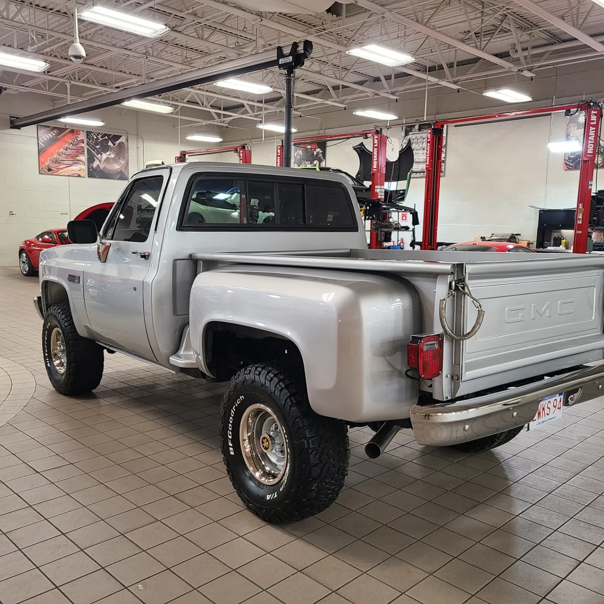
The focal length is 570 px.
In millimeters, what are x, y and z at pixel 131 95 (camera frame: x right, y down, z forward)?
(-4044, -4912, 13617)

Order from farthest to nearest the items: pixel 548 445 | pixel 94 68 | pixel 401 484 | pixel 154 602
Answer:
1. pixel 94 68
2. pixel 548 445
3. pixel 401 484
4. pixel 154 602

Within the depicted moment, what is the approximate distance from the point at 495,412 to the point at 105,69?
15532 mm

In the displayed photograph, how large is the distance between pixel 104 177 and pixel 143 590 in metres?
21.4

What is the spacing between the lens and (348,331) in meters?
2.43

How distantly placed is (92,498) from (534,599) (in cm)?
235

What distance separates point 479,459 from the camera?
3.94m

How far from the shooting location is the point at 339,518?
3.10 metres

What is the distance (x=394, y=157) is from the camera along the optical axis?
1877 centimetres

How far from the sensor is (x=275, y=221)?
4277 millimetres

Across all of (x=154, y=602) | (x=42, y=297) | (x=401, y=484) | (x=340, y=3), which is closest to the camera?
(x=154, y=602)

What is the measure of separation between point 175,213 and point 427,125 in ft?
51.1

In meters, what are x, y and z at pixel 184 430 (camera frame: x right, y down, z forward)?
(-0.90, 0.99, 4.42)

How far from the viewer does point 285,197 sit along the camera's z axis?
4.31m

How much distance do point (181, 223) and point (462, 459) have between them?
248 centimetres

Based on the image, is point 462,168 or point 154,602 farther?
point 462,168

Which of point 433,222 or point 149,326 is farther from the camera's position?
point 433,222

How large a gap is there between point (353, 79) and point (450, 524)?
17.9 metres

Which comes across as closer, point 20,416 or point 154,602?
point 154,602

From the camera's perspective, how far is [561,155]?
14.8 meters

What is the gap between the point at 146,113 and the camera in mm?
23109

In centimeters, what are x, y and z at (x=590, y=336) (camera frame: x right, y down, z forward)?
(162, 19, 323)

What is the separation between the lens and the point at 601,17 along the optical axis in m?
12.0
